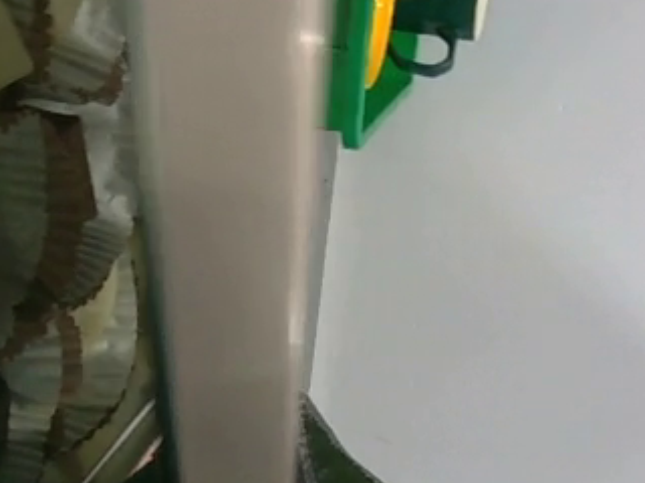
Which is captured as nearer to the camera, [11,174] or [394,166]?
[11,174]

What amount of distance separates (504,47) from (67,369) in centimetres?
58.1

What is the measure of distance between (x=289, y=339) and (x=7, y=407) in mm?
193

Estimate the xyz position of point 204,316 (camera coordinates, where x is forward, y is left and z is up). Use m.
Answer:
(0.064, 0.010, -0.006)

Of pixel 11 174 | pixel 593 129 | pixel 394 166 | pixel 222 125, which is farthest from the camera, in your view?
pixel 394 166

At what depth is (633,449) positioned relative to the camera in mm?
788

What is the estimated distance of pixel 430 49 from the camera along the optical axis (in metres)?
0.74

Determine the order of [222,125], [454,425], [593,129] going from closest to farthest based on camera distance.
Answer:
[222,125] < [593,129] < [454,425]

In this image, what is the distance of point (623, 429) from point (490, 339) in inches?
6.16

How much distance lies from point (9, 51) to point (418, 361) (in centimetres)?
67.5

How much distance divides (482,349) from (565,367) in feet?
0.26

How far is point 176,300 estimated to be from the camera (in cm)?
6.3

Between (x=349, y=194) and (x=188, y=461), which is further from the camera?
(x=349, y=194)

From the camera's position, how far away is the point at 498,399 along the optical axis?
31.91 inches

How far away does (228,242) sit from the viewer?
61mm

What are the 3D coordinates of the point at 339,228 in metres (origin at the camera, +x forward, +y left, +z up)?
(0.807, -0.016, 0.012)

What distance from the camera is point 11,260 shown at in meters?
0.22

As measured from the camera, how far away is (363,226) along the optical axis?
801 millimetres

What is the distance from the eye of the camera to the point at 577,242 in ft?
2.48

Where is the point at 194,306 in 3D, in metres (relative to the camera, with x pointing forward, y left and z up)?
(0.063, 0.010, -0.005)

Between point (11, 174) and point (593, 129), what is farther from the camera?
point (593, 129)

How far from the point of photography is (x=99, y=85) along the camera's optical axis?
0.24 meters

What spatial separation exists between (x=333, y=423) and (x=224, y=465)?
812 millimetres
